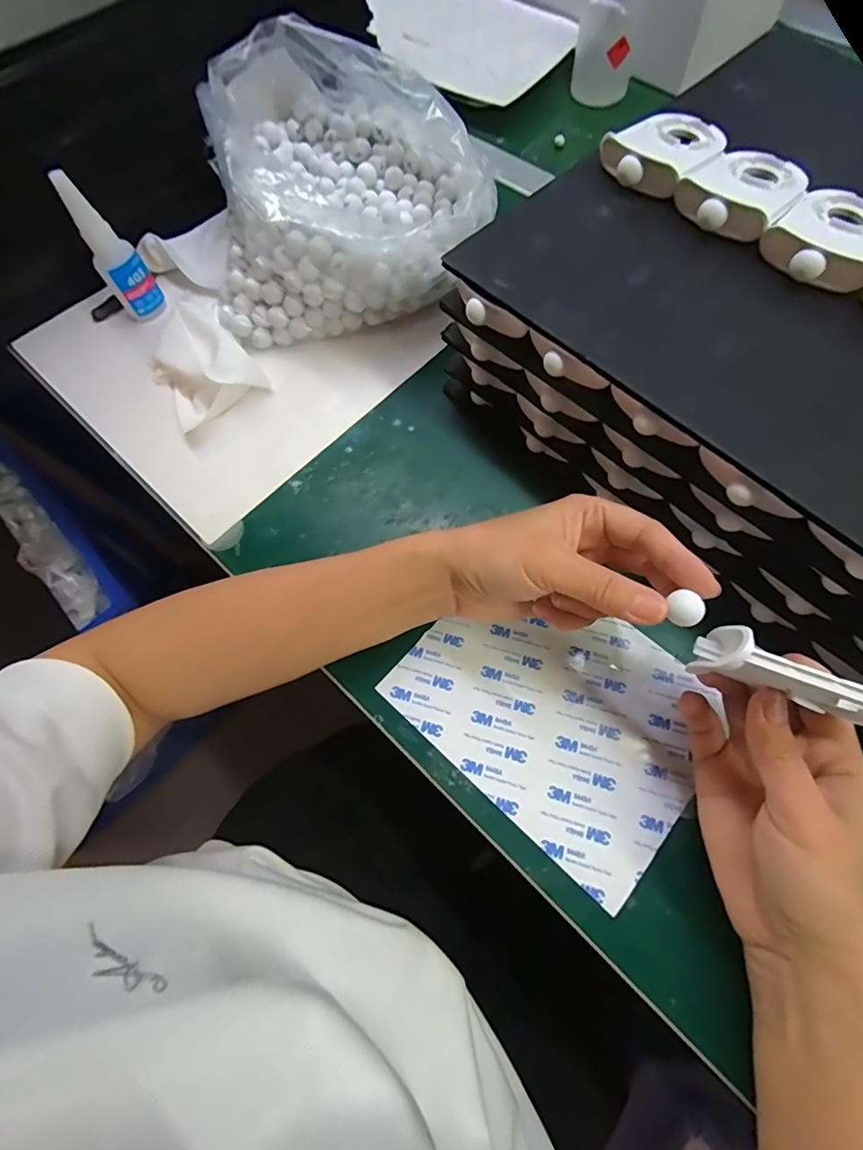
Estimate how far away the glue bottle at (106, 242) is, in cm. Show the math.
Opposite edges: (54, 170), (155, 317)
Real size ≈ 13.9 cm
Apparent size = √((155 − 54)² + (317 − 170)²) = 178 px
Focal length ≈ 490 px
Depth = focal length × real size ÷ apparent size = 490 × 13.9 ÷ 178 = 38.3 cm
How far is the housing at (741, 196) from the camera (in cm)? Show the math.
Opposite edges: (674, 190), (806, 190)
Real size ≈ 8.0 cm
Apparent size = 806 − 674 = 132 px
Depth = focal length × real size ÷ apparent size = 490 × 8.0 ÷ 132 = 29.7 cm
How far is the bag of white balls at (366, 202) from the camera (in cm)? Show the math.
Opposite edges: (291, 14), (291, 345)
Real size ≈ 27.2 cm
Apparent size = 345 − 14 = 331 px
Depth = focal length × real size ÷ apparent size = 490 × 27.2 ÷ 331 = 40.3 cm
